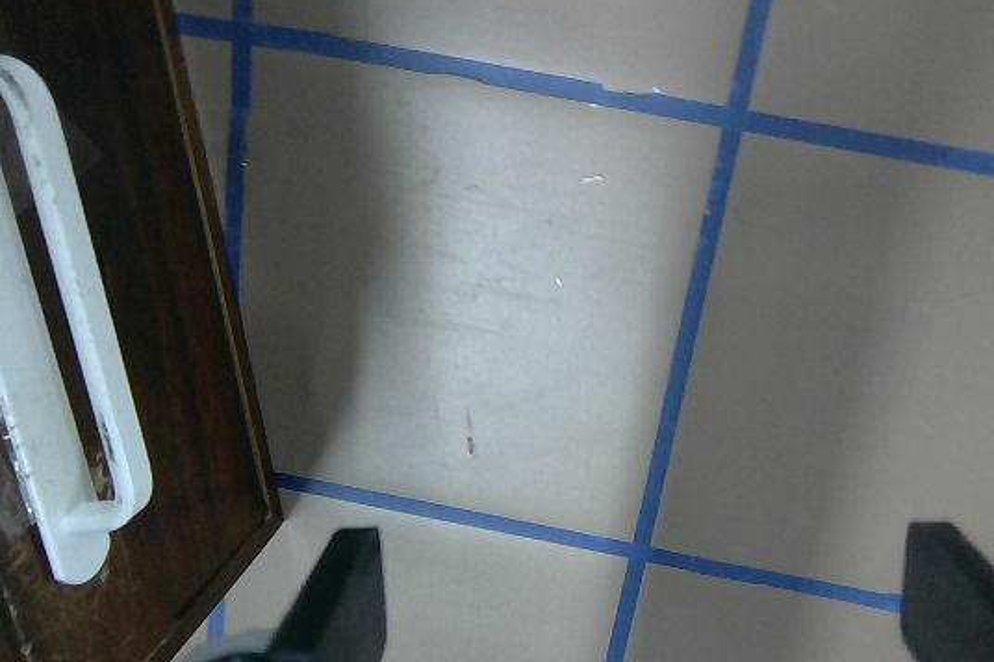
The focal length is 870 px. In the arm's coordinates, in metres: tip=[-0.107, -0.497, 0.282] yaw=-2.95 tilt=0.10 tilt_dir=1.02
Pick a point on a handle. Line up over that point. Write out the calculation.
Handle: at (75, 521)
Spot straight below the gripper: (652, 253)
Offset right in the picture ≈ -0.204 m
Offset up in the picture ≈ -0.066 m
Picture right, in the arm's axes = (cos(yaw), sin(yaw)) = (cos(-2.95), sin(-2.95)) = (-0.982, -0.190)
Picture up, in the arm's axes = (-sin(yaw), cos(yaw)) = (0.190, -0.982)
Move = offset right × picture right + offset up × picture up = -0.204 × (-0.982, -0.190) + (-0.066) × (0.190, -0.982) = (0.188, 0.104) m
Target = tip + move = (-0.107, -0.497) + (0.188, 0.104) = (0.081, -0.393) m
Distance to move = √(0.188² + 0.104²) = 0.215 m
Lined up to begin with (within 0.02 m)? 0.215 ≥ 0.02, so no
